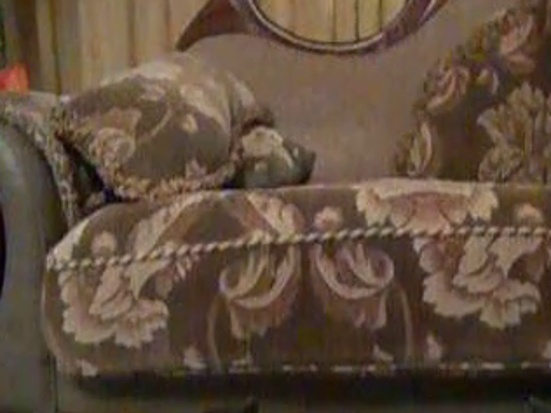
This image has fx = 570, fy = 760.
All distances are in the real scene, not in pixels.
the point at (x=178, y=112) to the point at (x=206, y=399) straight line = 17 inches
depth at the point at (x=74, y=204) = 45 inches
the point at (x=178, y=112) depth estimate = 46 inches
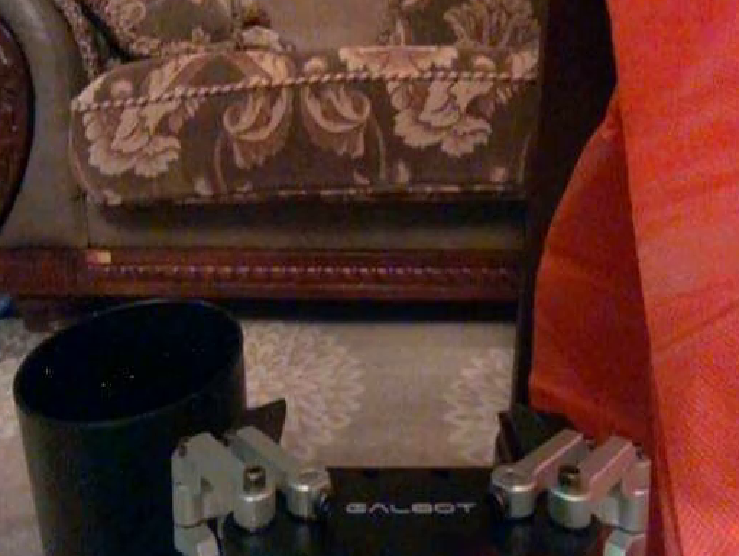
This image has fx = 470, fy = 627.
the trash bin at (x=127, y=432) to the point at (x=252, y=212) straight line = 26 inches
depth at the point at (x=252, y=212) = 40 inches
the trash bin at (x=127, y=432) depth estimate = 16 inches
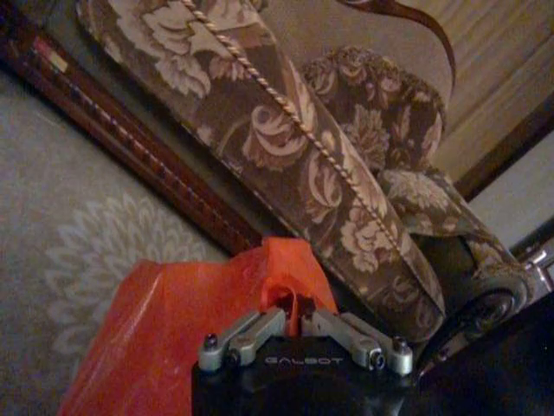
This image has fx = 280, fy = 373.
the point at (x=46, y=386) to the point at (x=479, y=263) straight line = 53 inches
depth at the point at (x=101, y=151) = 29 inches
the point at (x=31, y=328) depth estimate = 18 inches
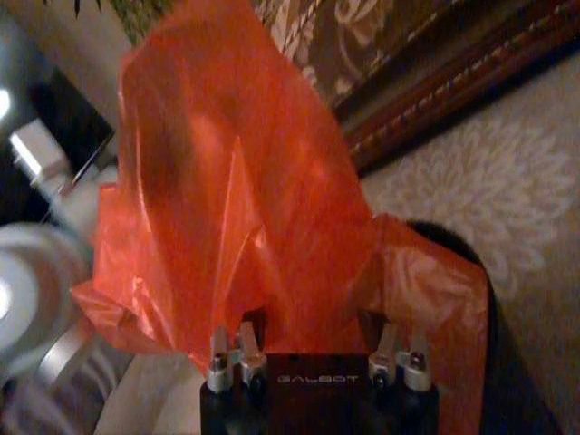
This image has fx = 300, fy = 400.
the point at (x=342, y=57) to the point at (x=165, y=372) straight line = 44 inches
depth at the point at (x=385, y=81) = 28 inches
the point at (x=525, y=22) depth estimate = 23 inches
